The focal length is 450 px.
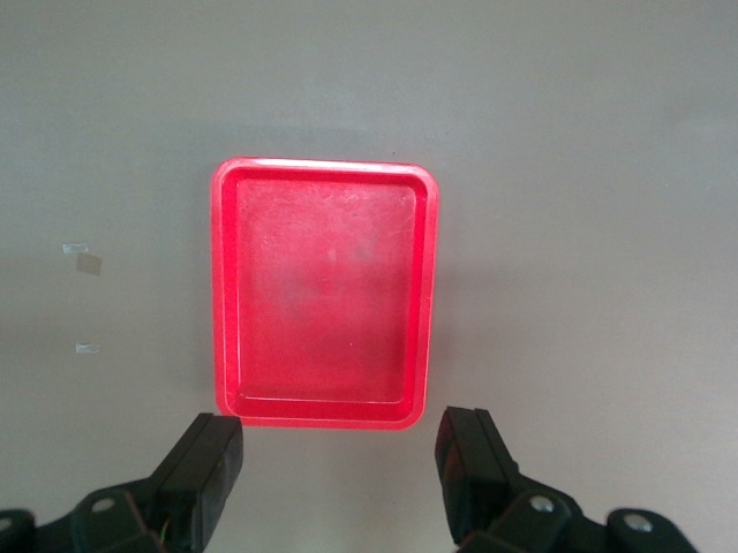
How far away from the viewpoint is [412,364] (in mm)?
566

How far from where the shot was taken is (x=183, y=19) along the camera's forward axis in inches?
19.96

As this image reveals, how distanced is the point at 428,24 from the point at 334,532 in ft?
2.220

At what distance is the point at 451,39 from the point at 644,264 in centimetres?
36.7

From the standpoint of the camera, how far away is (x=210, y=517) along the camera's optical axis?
16.3 centimetres

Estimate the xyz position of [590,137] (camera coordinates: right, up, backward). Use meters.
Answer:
(0.265, 0.170, -0.536)

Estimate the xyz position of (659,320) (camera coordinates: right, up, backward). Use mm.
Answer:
(376, -56, -579)

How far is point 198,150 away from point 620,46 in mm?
514

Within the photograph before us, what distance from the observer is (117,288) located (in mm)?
563

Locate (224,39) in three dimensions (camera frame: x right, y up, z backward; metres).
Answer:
(-0.171, 0.276, -0.512)

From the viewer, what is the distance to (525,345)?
58.2cm

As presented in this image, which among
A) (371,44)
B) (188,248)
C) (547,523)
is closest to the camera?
(547,523)

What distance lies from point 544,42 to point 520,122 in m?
0.094

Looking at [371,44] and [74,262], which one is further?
[74,262]

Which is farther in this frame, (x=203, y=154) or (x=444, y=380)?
(x=444, y=380)

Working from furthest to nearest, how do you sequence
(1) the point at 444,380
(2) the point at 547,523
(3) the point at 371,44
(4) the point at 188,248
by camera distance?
(1) the point at 444,380 > (4) the point at 188,248 > (3) the point at 371,44 > (2) the point at 547,523

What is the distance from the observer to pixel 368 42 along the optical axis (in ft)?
1.685

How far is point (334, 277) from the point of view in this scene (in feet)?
1.841

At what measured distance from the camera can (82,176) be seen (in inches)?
21.15

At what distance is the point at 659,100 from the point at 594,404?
1.290ft

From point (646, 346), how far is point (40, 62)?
82.4cm

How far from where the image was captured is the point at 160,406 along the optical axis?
59.3 centimetres

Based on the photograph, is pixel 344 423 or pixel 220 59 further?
pixel 344 423
